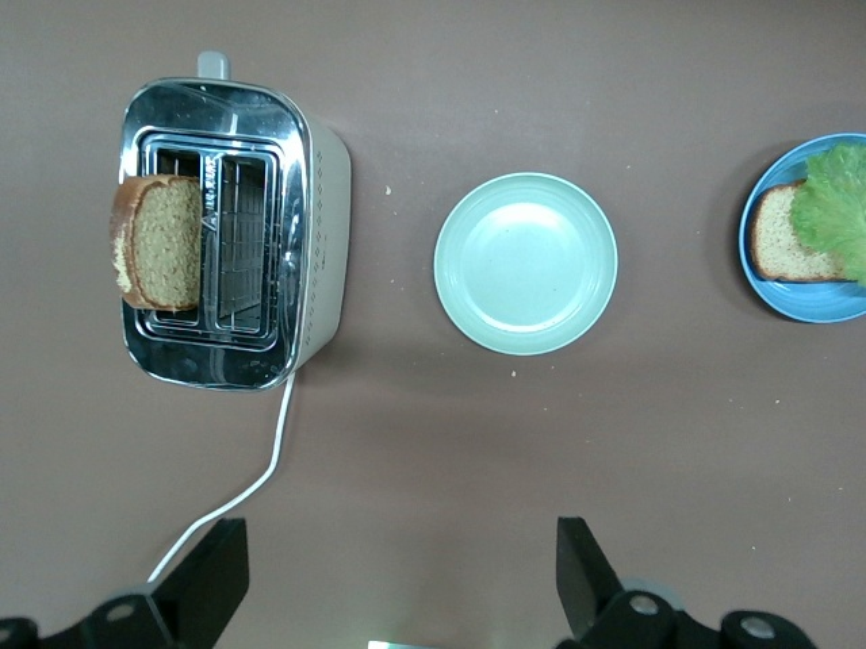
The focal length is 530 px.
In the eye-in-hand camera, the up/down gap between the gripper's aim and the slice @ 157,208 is thirteen centimetres up.
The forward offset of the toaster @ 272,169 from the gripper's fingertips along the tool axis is twenty-six centimetres.
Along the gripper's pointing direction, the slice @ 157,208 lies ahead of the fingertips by twenty-four centimetres.
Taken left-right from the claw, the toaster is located twelve centimetres to the left.
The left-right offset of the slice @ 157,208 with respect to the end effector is twenty centimetres to the left.
